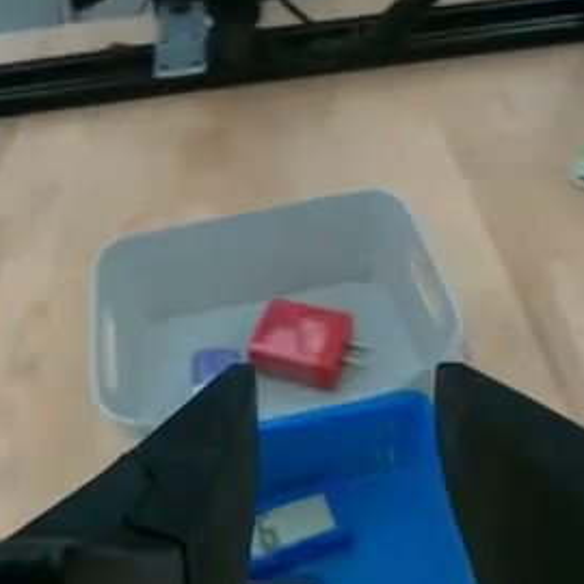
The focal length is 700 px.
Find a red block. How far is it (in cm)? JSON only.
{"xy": [303, 334], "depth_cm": 43.4}
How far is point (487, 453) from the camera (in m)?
0.084
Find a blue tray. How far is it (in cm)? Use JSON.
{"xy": [351, 450], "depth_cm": 37.8}
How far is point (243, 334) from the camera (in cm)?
47.2
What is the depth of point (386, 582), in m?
0.353
